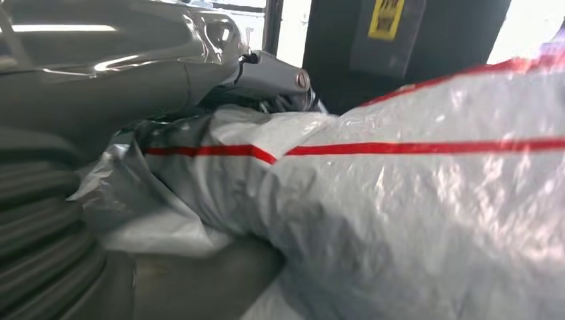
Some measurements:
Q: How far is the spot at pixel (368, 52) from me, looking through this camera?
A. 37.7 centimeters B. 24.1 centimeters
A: B. 24.1 centimeters
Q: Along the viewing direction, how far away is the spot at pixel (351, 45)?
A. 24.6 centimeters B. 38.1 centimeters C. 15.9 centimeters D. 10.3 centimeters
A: A. 24.6 centimeters
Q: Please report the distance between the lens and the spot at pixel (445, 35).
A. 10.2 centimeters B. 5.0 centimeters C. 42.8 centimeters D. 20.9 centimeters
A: D. 20.9 centimeters
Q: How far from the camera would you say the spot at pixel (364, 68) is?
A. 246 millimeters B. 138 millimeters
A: A. 246 millimeters
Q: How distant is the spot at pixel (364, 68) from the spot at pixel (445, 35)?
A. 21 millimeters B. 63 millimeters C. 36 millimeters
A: B. 63 millimeters
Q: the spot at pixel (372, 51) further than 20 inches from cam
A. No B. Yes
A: A. No
